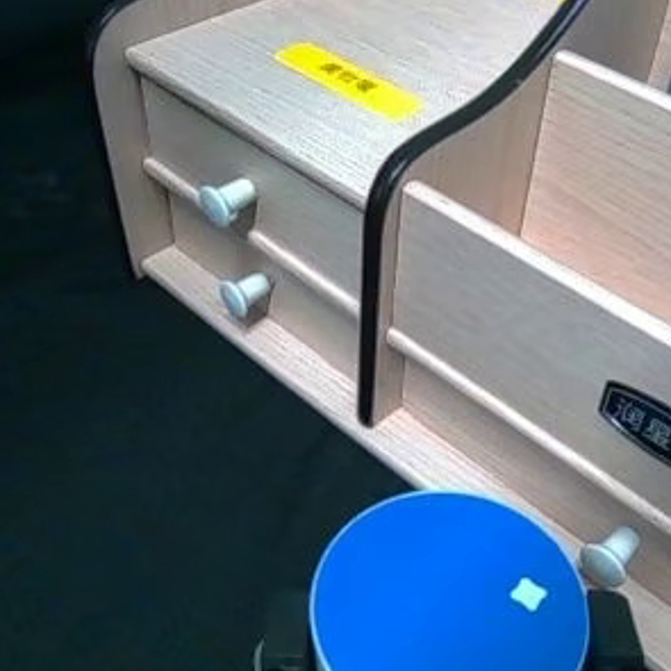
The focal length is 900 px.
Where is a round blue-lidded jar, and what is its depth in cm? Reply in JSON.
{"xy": [451, 628], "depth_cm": 14.9}
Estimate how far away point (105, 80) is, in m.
0.263
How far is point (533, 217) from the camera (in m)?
0.262
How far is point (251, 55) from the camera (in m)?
0.264
